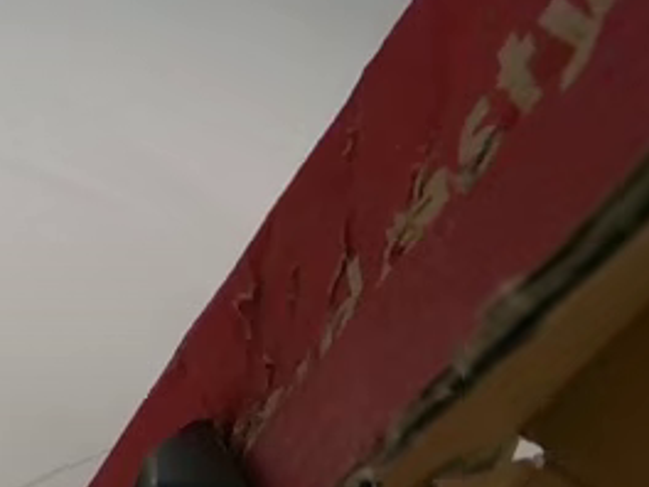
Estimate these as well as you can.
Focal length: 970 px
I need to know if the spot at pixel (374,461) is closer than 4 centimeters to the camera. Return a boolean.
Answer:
false
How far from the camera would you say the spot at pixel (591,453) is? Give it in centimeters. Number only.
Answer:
30.4
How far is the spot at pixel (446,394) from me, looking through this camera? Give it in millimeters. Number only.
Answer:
67
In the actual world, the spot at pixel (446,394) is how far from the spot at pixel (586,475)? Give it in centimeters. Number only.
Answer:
26.0
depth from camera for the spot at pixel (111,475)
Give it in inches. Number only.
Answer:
4.5
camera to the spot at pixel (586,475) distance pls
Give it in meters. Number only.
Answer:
0.309
